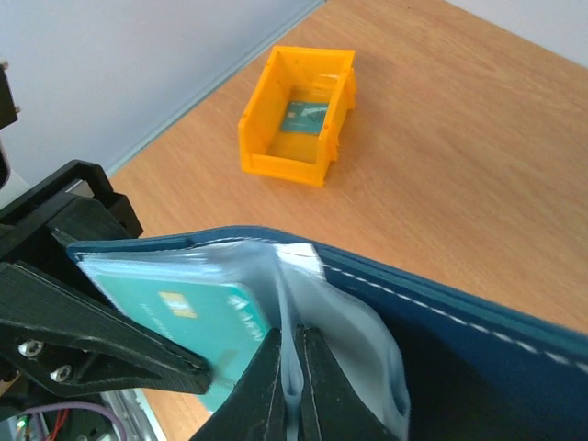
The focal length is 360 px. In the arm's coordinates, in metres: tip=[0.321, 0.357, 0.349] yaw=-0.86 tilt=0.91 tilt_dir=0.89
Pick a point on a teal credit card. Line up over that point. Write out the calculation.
Teal credit card: pixel (175, 308)
Where the gripper would land: (293, 345)
Offset right in the picture ≈ -0.033 m
Offset up in the picture ≈ 0.010 m
Picture right, in the arm's axes = (cos(yaw), sin(yaw)) = (cos(-0.86), sin(-0.86)) = (0.652, -0.758)
Picture up, in the arm's axes = (-sin(yaw), cos(yaw)) = (0.758, 0.652)
Move = offset right * picture right + offset up * picture up = -0.033 * (0.652, -0.758) + 0.010 * (0.758, 0.652) = (-0.014, 0.032) m
Target = tip + move = (0.321, 0.357) + (-0.014, 0.032) = (0.307, 0.389) m
Length of the move = sqrt((-0.014)^2 + 0.032^2) = 0.035 m
Lined up to begin with (within 0.02 m)? 0.035 >= 0.02, so no
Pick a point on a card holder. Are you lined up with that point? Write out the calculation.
Card holder: pixel (460, 340)
Where the gripper would land: (293, 345)
Offset right in the picture ≈ 0.038 m
Offset up in the picture ≈ -0.001 m
Picture right, in the arm's axes = (cos(yaw), sin(yaw)) = (cos(-0.86), sin(-0.86)) = (0.652, -0.758)
Picture up, in the arm's axes = (-sin(yaw), cos(yaw)) = (0.758, 0.652)
Move = offset right * picture right + offset up * picture up = 0.038 * (0.652, -0.758) + (-0.001) * (0.758, 0.652) = (0.024, -0.029) m
Target = tip + move = (0.321, 0.357) + (0.024, -0.029) = (0.345, 0.328) m
Length of the move = sqrt(0.024^2 + (-0.029)^2) = 0.038 m
Lined up (within 0.02 m)? 0.038 >= 0.02, so no
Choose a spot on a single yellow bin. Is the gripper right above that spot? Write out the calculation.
Single yellow bin: pixel (254, 137)
Where the gripper would land: (293, 345)
Offset right in the picture ≈ -0.123 m
Offset up in the picture ≈ 0.301 m
Picture right, in the arm's axes = (cos(yaw), sin(yaw)) = (cos(-0.86), sin(-0.86)) = (0.652, -0.758)
Picture up, in the arm's axes = (-sin(yaw), cos(yaw)) = (0.758, 0.652)
Move = offset right * picture right + offset up * picture up = -0.123 * (0.652, -0.758) + 0.301 * (0.758, 0.652) = (0.148, 0.289) m
Target = tip + move = (0.321, 0.357) + (0.148, 0.289) = (0.469, 0.646) m
Length of the move = sqrt(0.148^2 + 0.289^2) = 0.325 m
Lined up (within 0.02 m)? 0.325 >= 0.02, so no
